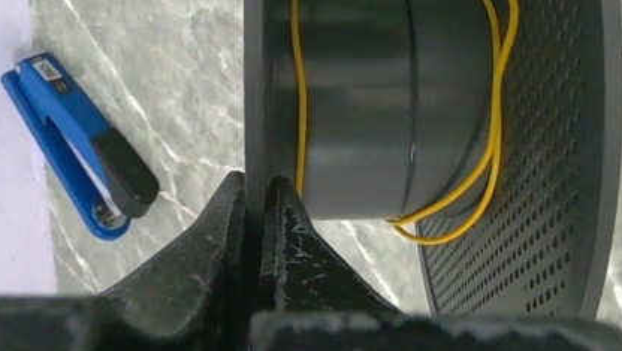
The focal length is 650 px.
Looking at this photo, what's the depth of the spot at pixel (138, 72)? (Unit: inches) around 17.2 inches
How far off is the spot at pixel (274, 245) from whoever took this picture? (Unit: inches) around 3.9 inches
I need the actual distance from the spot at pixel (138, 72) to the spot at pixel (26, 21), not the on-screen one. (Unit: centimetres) around 12.4 centimetres
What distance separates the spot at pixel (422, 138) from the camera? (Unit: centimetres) around 17.4 centimetres
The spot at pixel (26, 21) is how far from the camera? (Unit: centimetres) around 48.5 centimetres
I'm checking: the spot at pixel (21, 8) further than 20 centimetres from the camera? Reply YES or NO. YES
